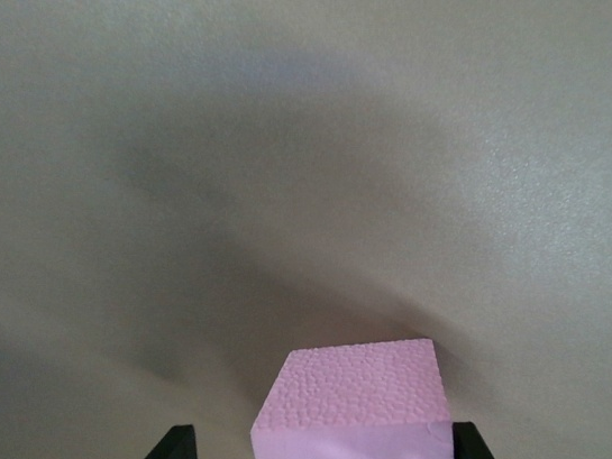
Operator: Is the pink block inside 0.89 inches of the manipulator's finger tips?
Robot: no
